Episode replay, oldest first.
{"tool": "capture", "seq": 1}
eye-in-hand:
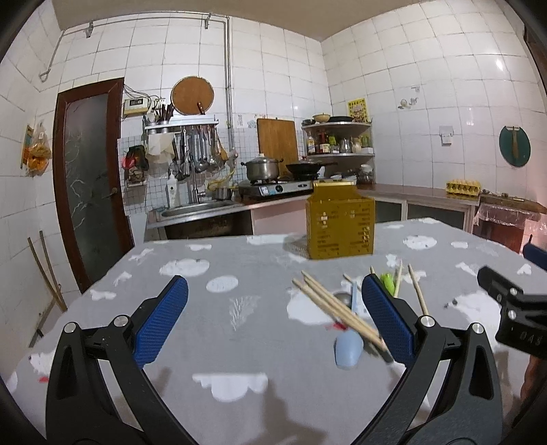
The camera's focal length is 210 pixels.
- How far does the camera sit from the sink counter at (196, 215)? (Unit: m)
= 1.08
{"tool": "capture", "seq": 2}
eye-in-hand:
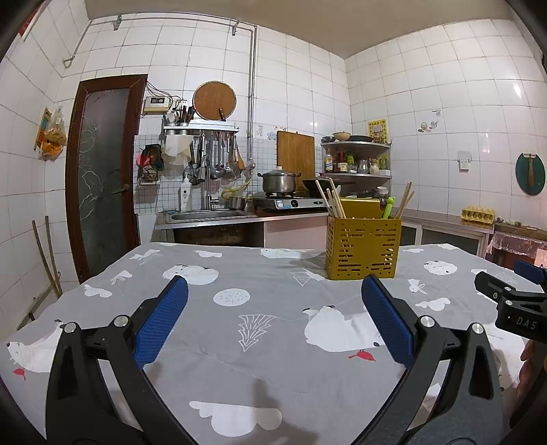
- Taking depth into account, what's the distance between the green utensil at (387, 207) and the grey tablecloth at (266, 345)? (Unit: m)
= 0.40
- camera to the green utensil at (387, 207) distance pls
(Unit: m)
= 0.45
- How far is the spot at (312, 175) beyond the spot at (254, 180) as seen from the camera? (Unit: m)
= 0.28
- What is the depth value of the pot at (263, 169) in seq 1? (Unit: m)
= 1.50
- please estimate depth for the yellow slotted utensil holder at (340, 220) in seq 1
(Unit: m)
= 0.44
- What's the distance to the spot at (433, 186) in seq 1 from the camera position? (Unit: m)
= 1.51
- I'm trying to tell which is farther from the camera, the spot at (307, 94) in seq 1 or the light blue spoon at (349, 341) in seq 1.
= spot at (307, 94) in seq 1
